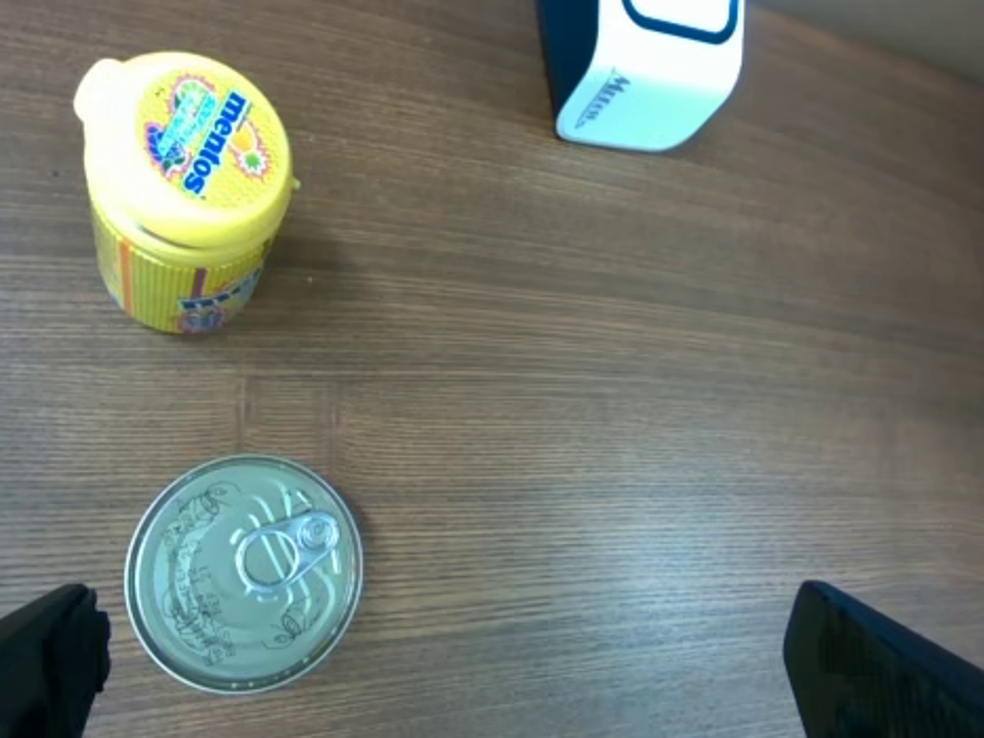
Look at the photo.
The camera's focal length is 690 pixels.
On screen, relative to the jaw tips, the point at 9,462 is higher.
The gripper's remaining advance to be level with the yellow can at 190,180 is 10.9 cm.
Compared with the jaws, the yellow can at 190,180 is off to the left.
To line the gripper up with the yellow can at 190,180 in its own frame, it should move 6.6 cm left and 4.1 cm up.
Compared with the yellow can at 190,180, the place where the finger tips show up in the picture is lower.
